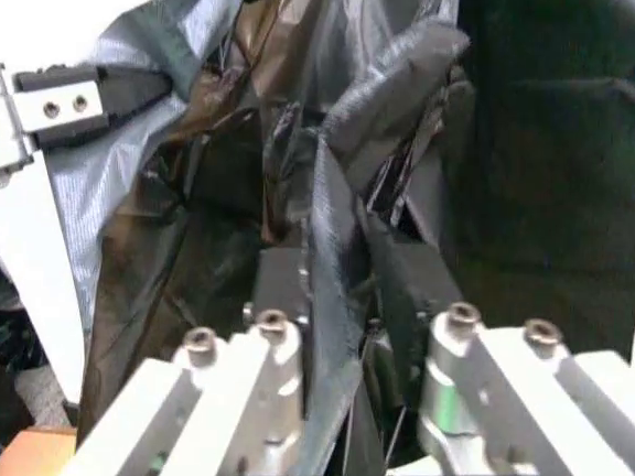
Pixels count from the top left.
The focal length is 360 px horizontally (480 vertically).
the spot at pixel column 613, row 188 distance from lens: 25.2 cm
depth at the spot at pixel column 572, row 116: 25.1 cm
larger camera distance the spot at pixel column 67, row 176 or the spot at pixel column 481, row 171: the spot at pixel column 481, row 171
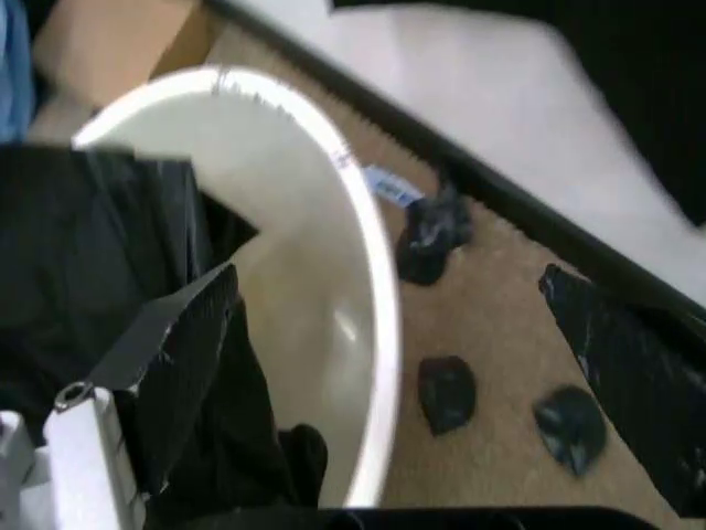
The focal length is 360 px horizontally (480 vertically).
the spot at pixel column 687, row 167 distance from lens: 18.3 cm
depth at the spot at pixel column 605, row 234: 34.3 cm
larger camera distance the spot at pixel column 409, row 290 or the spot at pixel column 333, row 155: the spot at pixel column 409, row 290
